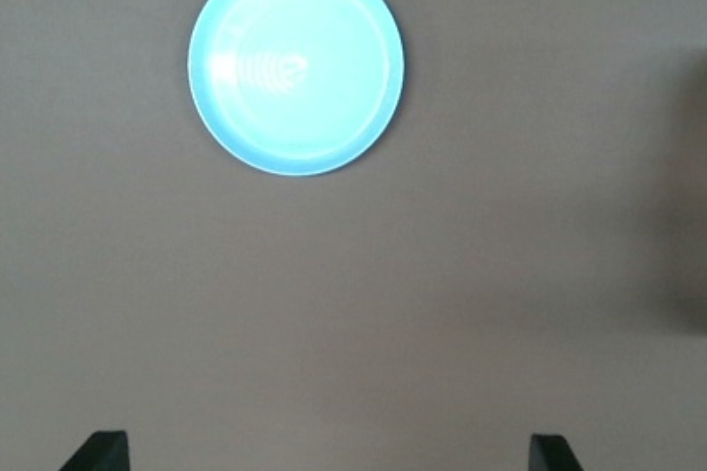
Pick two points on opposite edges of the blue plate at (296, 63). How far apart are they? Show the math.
Physical size ~ 18.6 cm
Opposite edges: (188, 65), (405, 65)
Size in the image = 405 - 188 = 217 px
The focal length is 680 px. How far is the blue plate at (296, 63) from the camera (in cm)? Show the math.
Distance from the camera = focal length * physical size / size in the image = 680 * 18.6 / 217 = 58.3 cm
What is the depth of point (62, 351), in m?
0.64
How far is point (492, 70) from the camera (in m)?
0.59
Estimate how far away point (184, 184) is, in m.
0.61
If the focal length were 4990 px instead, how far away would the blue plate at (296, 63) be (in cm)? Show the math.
Distance from the camera = focal length * physical size / size in the image = 4990 * 18.6 / 217 = 427.7 cm
